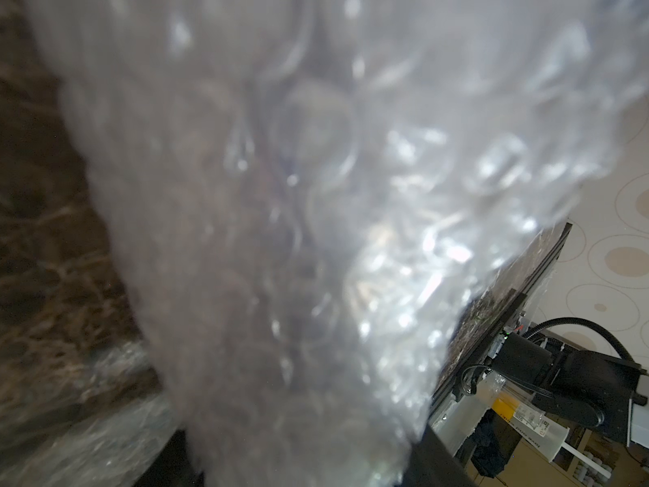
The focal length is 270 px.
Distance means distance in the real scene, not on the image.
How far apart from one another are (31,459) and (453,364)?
0.39m

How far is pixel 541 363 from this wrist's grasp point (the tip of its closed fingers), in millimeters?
436

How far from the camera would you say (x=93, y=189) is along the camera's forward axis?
0.06 m

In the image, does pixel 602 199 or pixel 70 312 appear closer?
pixel 70 312

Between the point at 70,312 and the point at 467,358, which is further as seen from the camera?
the point at 467,358

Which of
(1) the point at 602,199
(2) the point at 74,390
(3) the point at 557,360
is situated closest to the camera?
(2) the point at 74,390

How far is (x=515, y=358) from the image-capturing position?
0.41 metres

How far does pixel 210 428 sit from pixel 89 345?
0.04 m

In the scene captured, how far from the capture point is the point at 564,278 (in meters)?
0.64

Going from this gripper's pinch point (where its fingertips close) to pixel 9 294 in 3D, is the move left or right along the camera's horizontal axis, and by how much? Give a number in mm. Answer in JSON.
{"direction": "left", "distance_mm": 61}

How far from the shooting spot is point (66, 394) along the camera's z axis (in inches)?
2.70

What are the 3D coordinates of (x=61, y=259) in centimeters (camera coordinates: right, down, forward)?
(-6.1, 0.4, 5.8)

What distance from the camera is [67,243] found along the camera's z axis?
58mm

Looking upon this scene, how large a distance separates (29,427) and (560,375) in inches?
19.79

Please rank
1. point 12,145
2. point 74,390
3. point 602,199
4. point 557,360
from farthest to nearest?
1. point 602,199
2. point 557,360
3. point 74,390
4. point 12,145

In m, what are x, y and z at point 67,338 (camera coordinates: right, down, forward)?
(-0.066, 0.023, 0.064)

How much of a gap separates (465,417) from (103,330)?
682 mm

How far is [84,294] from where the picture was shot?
64 millimetres

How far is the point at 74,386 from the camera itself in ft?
0.23

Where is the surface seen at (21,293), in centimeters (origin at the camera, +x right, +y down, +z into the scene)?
(-6.8, 1.0, 5.5)

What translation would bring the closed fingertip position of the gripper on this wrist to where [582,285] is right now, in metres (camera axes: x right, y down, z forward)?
(0.548, 0.032, 0.529)

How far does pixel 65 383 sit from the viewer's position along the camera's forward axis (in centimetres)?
6.7

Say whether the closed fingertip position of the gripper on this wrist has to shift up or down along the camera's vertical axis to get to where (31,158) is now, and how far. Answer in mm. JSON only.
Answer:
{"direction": "up", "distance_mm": 66}

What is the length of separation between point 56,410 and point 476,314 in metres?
0.38

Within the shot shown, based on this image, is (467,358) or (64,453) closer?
(64,453)

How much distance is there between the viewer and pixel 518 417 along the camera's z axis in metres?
0.74
